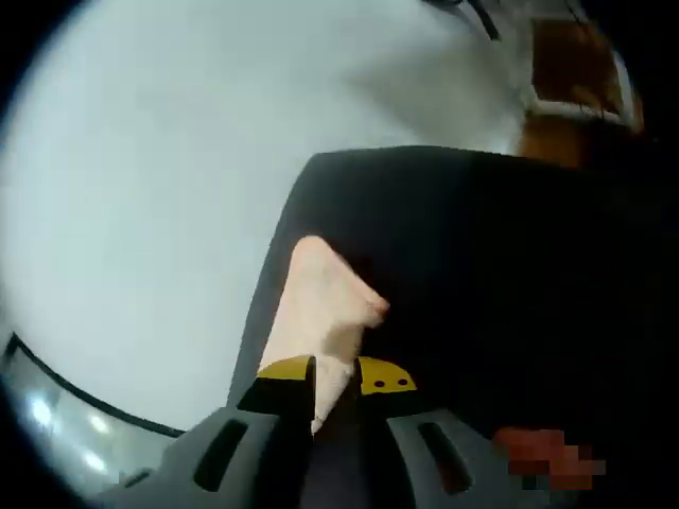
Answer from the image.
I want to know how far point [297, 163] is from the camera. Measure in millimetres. 429 millimetres
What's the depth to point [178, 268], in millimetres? 418 millimetres
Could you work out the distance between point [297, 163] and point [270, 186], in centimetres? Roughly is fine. 7 centimetres
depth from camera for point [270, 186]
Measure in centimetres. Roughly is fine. 43 centimetres
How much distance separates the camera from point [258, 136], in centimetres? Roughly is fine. 37 centimetres
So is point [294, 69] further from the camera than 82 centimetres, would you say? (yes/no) No
